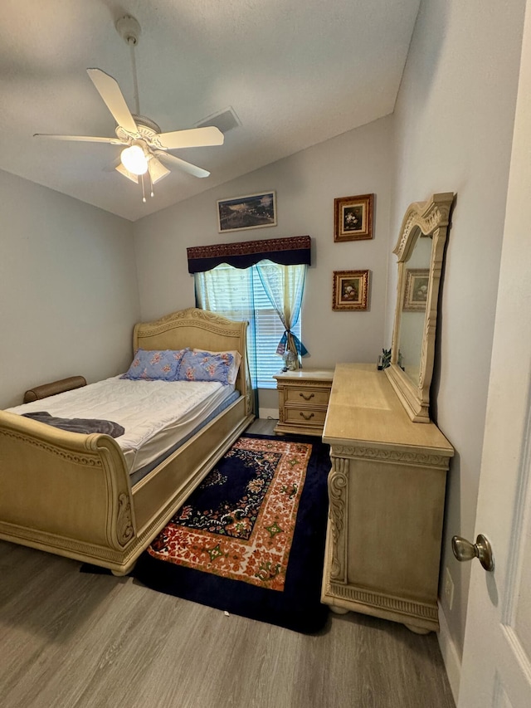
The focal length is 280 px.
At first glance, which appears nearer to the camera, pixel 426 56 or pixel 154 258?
pixel 426 56

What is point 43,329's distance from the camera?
2.57 metres

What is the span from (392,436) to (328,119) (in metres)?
2.75

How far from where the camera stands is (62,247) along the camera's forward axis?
8.96 ft

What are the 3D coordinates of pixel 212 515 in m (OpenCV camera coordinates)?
(-0.36, 1.10, 1.92)

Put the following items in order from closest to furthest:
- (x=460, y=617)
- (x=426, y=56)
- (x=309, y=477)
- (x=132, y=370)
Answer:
1. (x=460, y=617)
2. (x=426, y=56)
3. (x=309, y=477)
4. (x=132, y=370)

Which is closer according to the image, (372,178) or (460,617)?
(460,617)

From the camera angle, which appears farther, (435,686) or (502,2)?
(435,686)

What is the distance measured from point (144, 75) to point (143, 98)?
0.18m

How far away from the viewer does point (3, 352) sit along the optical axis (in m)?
2.27

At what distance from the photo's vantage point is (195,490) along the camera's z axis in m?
2.17

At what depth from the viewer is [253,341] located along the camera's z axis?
343 cm

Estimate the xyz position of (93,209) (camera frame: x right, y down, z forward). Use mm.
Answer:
(-1854, -1554, 3041)

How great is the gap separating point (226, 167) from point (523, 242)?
10.1 feet

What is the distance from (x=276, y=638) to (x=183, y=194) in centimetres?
382

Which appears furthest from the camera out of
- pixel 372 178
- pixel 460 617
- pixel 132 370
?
pixel 132 370

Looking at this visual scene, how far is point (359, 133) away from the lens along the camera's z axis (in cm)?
273

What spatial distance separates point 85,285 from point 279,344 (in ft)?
7.09

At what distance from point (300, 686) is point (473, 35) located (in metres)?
2.41

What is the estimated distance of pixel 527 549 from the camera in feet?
1.41

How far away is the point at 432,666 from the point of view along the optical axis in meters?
1.11

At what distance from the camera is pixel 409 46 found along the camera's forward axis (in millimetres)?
1861

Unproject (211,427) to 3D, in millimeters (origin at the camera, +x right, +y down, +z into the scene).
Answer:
(-475, 656, 2510)
